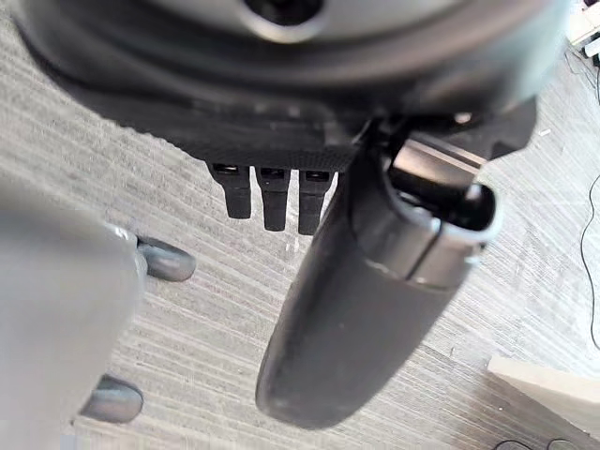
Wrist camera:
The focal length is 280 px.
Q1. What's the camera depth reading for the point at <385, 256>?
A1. 6.1 centimeters

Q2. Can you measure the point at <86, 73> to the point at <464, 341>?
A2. 105.9 centimeters

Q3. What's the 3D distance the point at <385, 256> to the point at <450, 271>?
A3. 1.4 centimeters

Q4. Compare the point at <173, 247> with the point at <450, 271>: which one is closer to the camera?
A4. The point at <450, 271>

